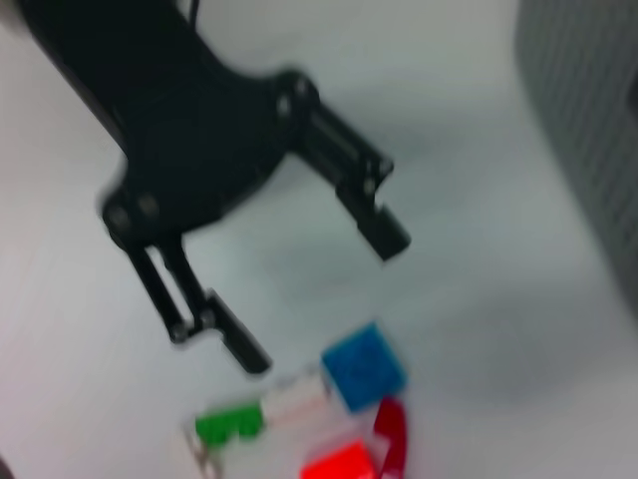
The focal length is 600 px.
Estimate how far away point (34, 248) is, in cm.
35.8
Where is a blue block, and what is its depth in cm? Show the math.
Pixel: (364, 366)
Edge pixels: (346, 338), (382, 398)
Size in pixels = sqrt((382 - 346)^2 + (398 - 338)^2) = 70 px
Actual size: about 3.3 cm
Distance = focal length * actual size / size in pixels = 600 * 3.3 / 70 = 28.3 cm
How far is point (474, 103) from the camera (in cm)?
35.1
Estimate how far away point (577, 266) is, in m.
0.30
